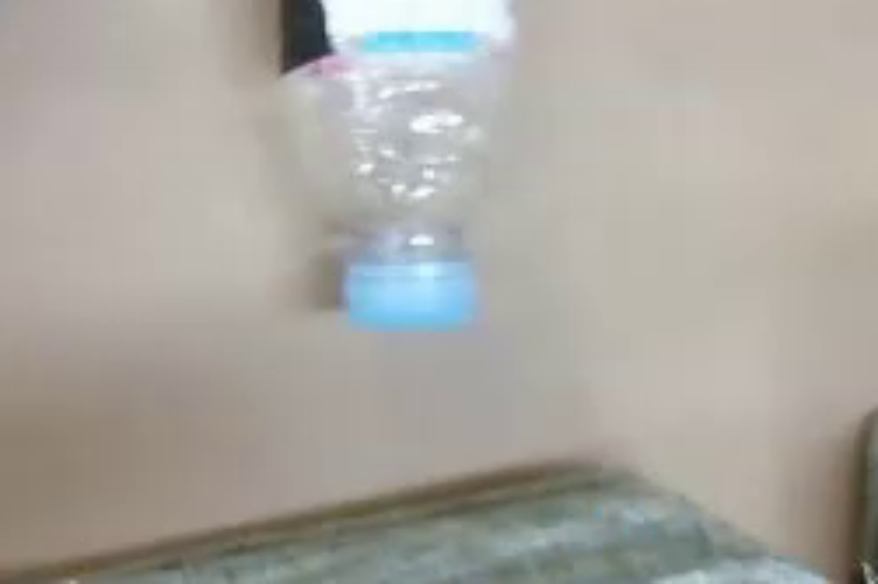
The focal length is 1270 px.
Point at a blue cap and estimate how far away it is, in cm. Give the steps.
Position in the image: (390, 292)
Edges: (344, 293), (473, 293)
Apparent size = 473 - 344 = 129 px
Real size ~ 3.1 cm
Depth = focal length * real size / apparent size = 1270 * 3.1 / 129 = 30.5 cm
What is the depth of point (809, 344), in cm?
38.5
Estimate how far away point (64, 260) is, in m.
0.316
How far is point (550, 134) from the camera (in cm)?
35.3
